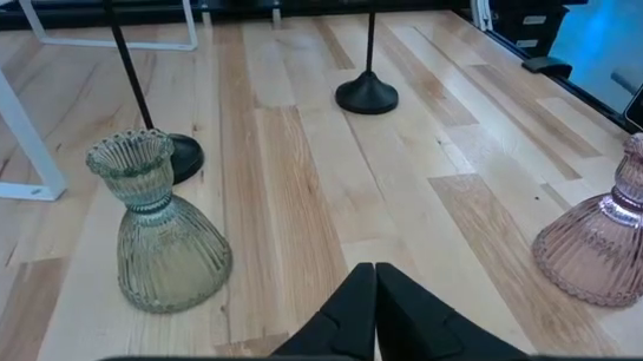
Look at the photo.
up or down, end-effector frame, gripper line to the tall black holder at (366, 96), how far
A. up 3.7 centimetres
B. down 3.7 centimetres
Answer: A
How far is the tall black holder at (366, 96) in front of your fingers, counting only the gripper's forward direction?
A. 7.9 centimetres
B. 31.6 centimetres
C. 3.9 centimetres
D. 15.8 centimetres
Answer: B
